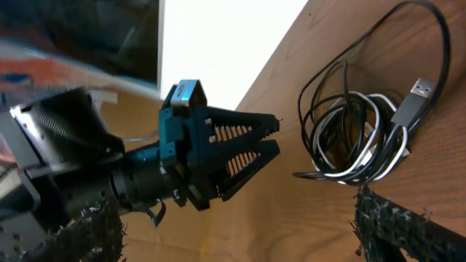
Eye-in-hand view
Prompt: The black USB plug at pixel (x=415, y=101): how far in front of the fingers, along the direction the hand points?
Response: 10.4 centimeters.

Prompt: Q: lateral offset of the black USB plug at pixel (x=415, y=101) from the end effector's fingertips.
Response: Right: 14.3 centimeters.

Prompt: Determine the vertical component, in the gripper camera image, of the black USB plug at pixel (x=415, y=101)'s offset from the gripper's pointing line.
Response: Up: 1.6 centimeters.

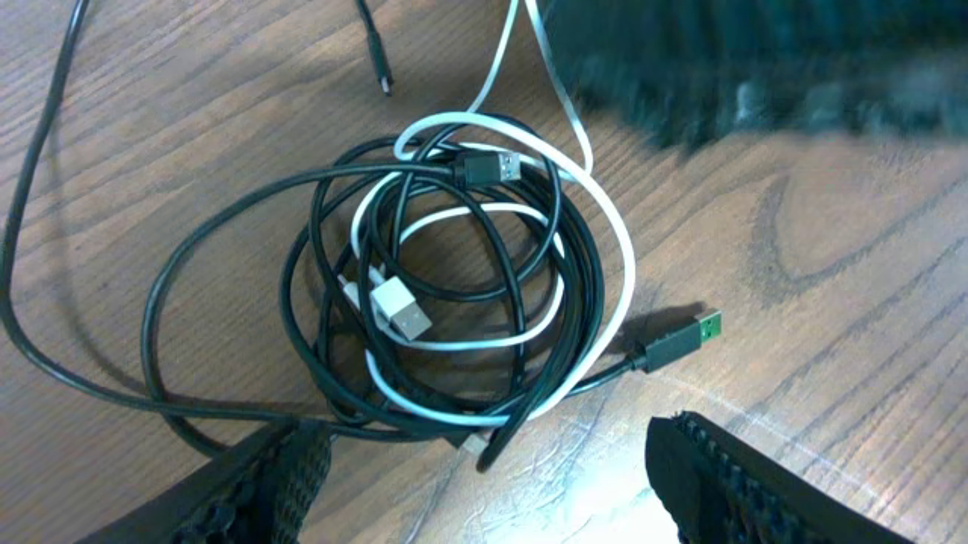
Prompt: The black USB plug at pixel (x=657, y=354): how far in front of the fingers, along the direction the hand points?
Response: 9.3 centimeters.

Prompt: Q: lateral offset of the black USB plug at pixel (x=657, y=354) from the end effector's fingertips.
Response: Right: 6.9 centimeters.

